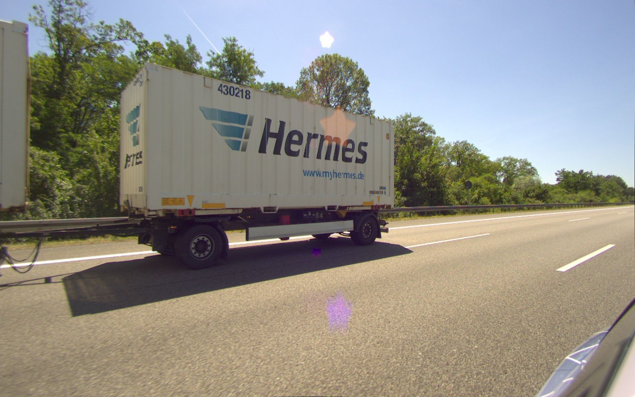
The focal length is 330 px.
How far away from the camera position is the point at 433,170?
99.7ft

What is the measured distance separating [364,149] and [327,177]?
1.70m

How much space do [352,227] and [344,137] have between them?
2.50 metres

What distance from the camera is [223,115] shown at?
6.93 meters

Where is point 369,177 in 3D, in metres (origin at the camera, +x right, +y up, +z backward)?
(1.69, 0.52, -9.93)

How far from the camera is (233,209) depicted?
7.14 meters

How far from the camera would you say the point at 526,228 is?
14.7 metres

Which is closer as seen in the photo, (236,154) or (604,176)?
(236,154)

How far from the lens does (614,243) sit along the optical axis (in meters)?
10.2

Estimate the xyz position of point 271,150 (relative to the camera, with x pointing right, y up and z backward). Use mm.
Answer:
(-977, 1000, -7691)

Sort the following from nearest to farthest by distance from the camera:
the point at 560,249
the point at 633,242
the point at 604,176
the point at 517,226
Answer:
the point at 560,249, the point at 633,242, the point at 517,226, the point at 604,176

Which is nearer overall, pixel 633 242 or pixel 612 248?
pixel 612 248

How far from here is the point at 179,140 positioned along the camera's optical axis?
6330 millimetres

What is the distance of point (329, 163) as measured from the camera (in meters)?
8.88

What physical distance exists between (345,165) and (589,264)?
19.5ft

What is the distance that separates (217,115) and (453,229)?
11.5 meters

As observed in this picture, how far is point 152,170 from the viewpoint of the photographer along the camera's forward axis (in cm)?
790

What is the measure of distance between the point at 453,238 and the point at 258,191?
24.2ft

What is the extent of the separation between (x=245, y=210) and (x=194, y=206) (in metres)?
1.16

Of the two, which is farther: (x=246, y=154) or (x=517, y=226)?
(x=517, y=226)

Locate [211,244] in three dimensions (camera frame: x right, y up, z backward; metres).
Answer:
(-2.09, -0.98, -6.73)

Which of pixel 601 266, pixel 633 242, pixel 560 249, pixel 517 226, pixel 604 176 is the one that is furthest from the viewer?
pixel 604 176

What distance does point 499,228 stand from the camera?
14765 mm
